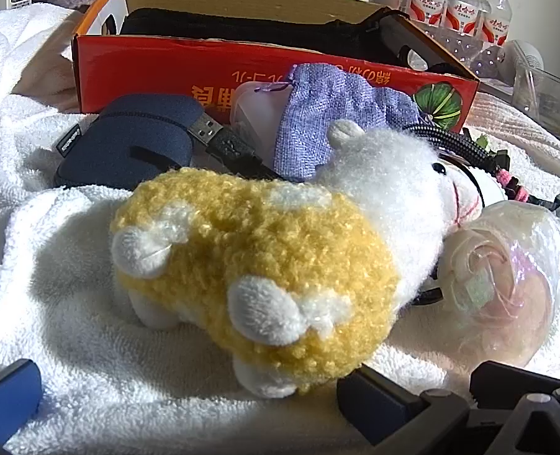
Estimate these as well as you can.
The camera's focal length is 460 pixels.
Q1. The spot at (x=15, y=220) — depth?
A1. Approximately 15.1 centimeters.

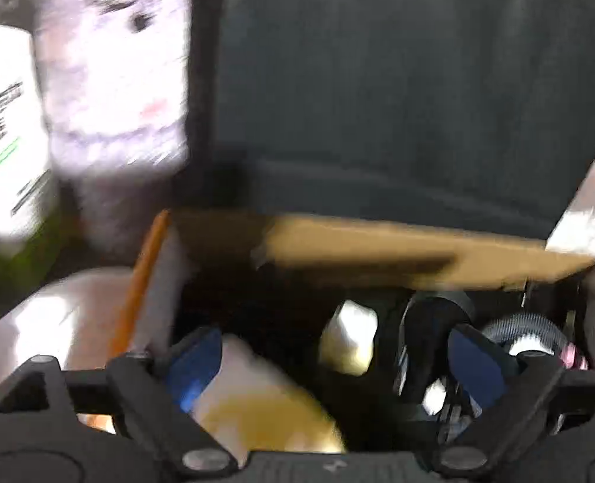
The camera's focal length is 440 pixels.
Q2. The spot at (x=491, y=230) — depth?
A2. Approximately 28.7 centimeters.

